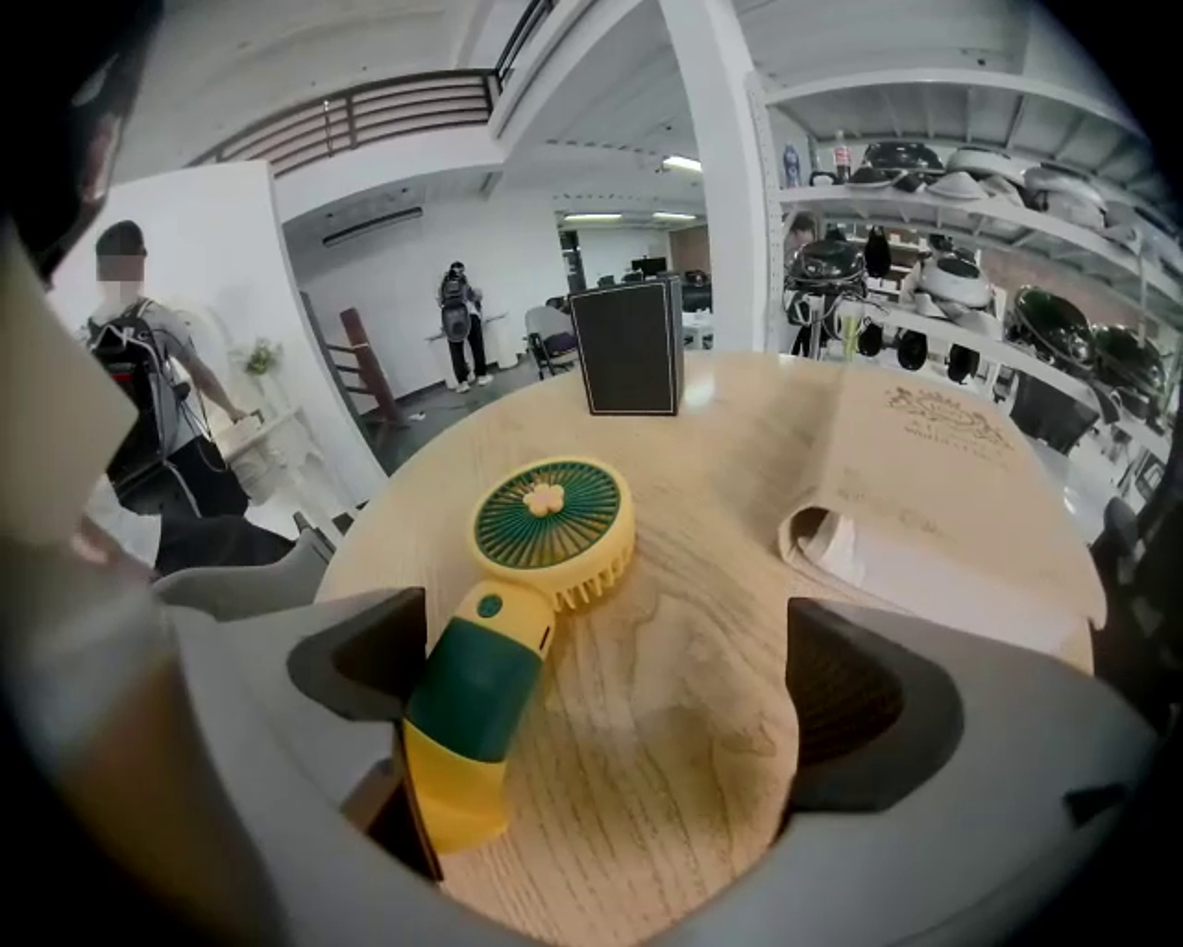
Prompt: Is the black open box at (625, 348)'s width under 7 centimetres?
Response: No.

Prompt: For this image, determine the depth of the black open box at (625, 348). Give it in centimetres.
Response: 22.9 centimetres.

